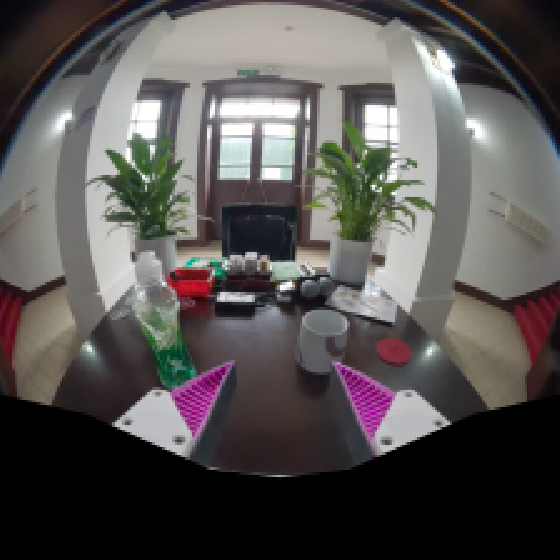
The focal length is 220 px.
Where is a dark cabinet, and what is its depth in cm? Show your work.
Location: (256, 231)
Edges: (223, 232), (296, 232)
Size in pixels = 296 - 223 = 73 px
True size ~ 40.8 cm
Depth = focal length * true size / size in pixels = 220 * 40.8 / 73 = 123.0 cm
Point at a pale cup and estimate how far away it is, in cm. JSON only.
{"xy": [323, 338], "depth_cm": 34.7}
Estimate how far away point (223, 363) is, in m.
0.391
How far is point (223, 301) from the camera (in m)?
0.567
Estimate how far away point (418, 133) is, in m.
0.943
